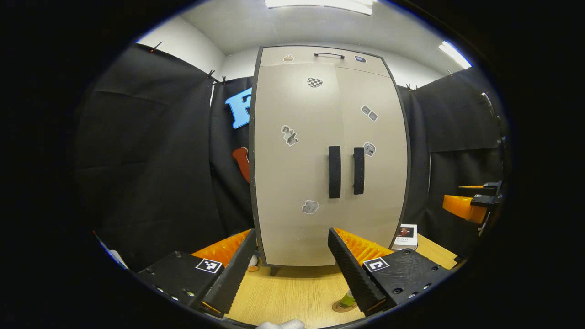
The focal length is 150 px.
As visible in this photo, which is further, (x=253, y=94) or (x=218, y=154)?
(x=218, y=154)

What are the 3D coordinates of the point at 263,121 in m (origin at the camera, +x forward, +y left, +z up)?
(0.300, 0.060, 0.110)

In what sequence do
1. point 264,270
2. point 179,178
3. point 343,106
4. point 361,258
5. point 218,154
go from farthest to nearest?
point 218,154, point 179,178, point 264,270, point 343,106, point 361,258

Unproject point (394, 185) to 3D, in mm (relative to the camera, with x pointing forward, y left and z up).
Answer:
(295, -255, -53)

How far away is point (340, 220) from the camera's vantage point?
0.302m

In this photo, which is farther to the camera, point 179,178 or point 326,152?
point 179,178

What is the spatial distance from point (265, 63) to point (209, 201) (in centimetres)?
99.6

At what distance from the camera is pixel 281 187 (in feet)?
1.004

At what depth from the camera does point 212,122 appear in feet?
3.016

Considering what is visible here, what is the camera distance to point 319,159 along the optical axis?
0.298 m

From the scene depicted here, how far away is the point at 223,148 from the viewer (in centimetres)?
93.2

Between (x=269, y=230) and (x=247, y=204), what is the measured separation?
0.714 metres

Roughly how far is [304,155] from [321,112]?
4.46 inches

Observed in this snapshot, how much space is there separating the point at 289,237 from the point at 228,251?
0.848 ft

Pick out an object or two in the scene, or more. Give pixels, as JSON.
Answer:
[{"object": "tall pale-grey two-door cabinet", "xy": [329, 155]}, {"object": "light wooden tabletop", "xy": [292, 293]}]

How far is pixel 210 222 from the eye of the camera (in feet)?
2.862

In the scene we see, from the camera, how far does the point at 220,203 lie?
953 mm

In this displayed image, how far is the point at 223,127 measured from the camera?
0.928 metres
